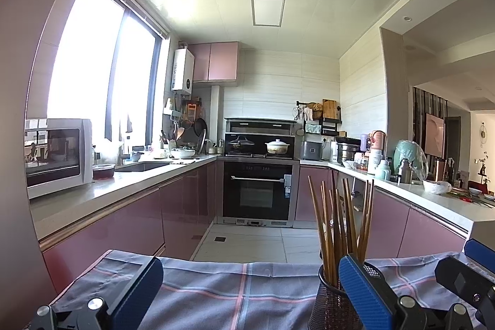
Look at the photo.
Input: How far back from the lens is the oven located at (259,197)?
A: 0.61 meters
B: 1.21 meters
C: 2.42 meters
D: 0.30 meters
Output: C
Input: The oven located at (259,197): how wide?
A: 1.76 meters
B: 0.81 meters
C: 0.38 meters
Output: B
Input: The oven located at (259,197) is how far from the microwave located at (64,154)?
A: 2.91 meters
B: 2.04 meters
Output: B
